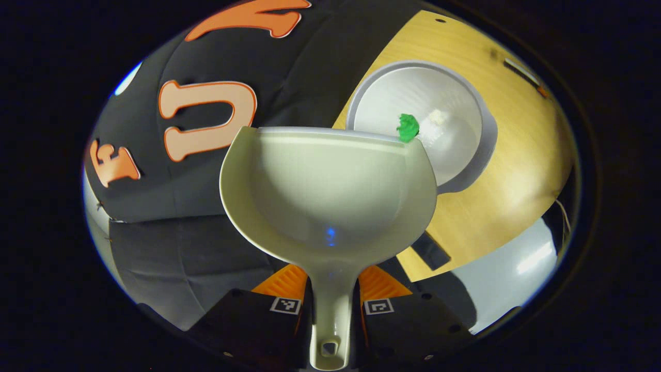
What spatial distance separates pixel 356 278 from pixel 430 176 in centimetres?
12.6

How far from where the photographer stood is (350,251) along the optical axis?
134 mm

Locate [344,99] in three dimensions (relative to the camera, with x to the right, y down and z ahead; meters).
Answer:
(0.067, -0.482, 0.677)

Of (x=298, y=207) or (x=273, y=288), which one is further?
(x=298, y=207)

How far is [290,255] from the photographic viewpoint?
118 millimetres

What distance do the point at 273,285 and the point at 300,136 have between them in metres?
0.17

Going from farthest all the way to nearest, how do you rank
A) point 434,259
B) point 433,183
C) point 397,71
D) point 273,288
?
1. point 434,259
2. point 397,71
3. point 433,183
4. point 273,288

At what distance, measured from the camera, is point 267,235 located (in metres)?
0.14

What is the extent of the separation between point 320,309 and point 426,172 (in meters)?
0.17

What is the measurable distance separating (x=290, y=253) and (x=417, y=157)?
6.71 inches

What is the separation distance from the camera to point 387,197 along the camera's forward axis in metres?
0.17

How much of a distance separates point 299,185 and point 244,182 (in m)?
0.06

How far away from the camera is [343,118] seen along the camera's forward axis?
0.71m

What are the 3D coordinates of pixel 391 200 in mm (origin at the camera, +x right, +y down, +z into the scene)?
(67, 14, 171)

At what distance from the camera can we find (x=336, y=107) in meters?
0.70

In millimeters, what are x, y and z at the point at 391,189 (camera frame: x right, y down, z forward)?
(68, 1, 174)

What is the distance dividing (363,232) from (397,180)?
76mm

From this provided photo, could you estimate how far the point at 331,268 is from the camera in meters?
0.11

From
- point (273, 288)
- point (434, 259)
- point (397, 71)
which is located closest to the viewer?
point (273, 288)

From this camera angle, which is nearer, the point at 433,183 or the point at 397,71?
the point at 433,183

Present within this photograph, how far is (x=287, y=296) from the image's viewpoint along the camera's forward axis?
74 mm

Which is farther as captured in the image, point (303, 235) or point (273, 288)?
point (303, 235)

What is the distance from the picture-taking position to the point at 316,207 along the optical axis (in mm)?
170
